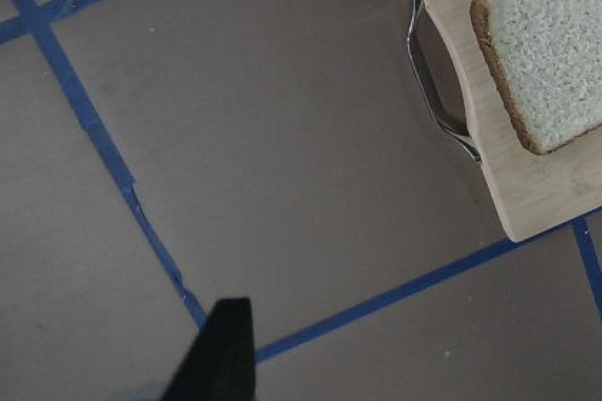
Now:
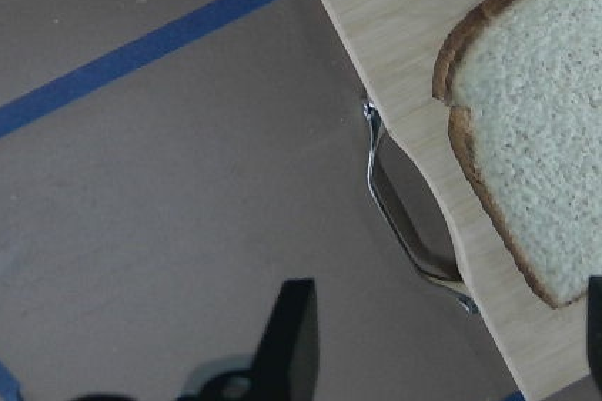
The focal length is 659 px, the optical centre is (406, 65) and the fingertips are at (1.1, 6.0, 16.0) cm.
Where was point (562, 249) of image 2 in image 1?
[547, 108]
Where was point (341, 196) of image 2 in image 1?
[385, 60]
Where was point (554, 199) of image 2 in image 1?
[543, 68]
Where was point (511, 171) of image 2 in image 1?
[514, 42]
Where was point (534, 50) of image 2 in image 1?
out of view
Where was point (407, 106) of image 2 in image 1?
out of view
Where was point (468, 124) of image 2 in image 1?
[485, 1]
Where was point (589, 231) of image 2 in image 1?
[568, 97]
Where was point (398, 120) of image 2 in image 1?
out of view
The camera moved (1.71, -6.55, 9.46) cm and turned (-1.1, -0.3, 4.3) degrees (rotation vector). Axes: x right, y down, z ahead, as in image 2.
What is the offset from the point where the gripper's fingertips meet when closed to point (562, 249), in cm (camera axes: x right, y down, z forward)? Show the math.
Same point in image 1: (547, 108)
Lens distortion: small
With the camera's turn undone = (547, 108) rotated by (1.1, 0.3, -4.3) degrees = (553, 85)
Disparity in y = 85 - 249 = -164 px
Pixels from centre = 85 - 65 = 20 px
Depth = (focal length * move down - pixels from centre * move ahead) / disparity = (659 * (-6.55) - 20 * 9.46) / (-164) = (-4316.45 - 189.2) / (-164) = -4505.65 / (-164) = 27.5 cm
Right of the camera = (x - centre x) * depth / focal length = (562 - 406) * 27.5 / 659 = 6.5 cm
Down from the camera = (y - centre y) * depth / focal length = (249 - 65) * 27.5 / 659 = 7.7 cm
Offset = (right, down, depth) - fingertips = (6.5, 7.7, 27.5) - (1.1, 6.0, 16.0) = (5.4, 1.7, 11.5) cm
Between the fingers? no
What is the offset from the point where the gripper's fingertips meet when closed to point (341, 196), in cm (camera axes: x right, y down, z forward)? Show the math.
Same point in image 1: (385, 60)
Lens distortion: small
With the camera's turn undone = (385, 60) rotated by (1.1, 0.3, -4.3) degrees = (388, 49)
Disparity in y = 49 - 196 = -147 px
Pixels from centre = 49 - 65 = -16 px
Depth = (focal length * move down - pixels from centre * move ahead) / disparity = (659 * (-6.55) - (-16) * 9.46) / (-147) = (-4316.45 - (-151.36)) / (-147) = -4165.09 / (-147) = 28.3 cm
Right of the camera = (x - centre x) * depth / focal length = (341 - 406) * 28.3 / 659 = -2.8 cm
Down from the camera = (y - centre y) * depth / focal length = (196 - 65) * 28.3 / 659 = 5.6 cm
Offset = (right, down, depth) - fingertips = (-2.8, 5.6, 28.3) - (1.1, 6.0, 16.0) = (-3.9, -0.4, 12.3) cm
Between the fingers? no
